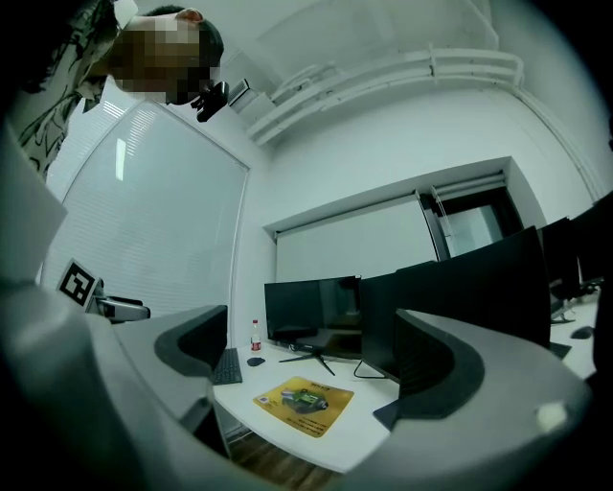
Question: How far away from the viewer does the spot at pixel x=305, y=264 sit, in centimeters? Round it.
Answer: 117 cm or so.

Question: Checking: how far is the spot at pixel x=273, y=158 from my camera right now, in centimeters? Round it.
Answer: I'd say 169 cm.

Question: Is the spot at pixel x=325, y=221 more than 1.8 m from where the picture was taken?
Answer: No

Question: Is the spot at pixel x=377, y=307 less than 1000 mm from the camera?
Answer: Yes

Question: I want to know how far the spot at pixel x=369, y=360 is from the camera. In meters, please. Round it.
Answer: About 0.40 m from the camera.

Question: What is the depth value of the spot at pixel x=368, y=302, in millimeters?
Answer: Roughly 465 mm.

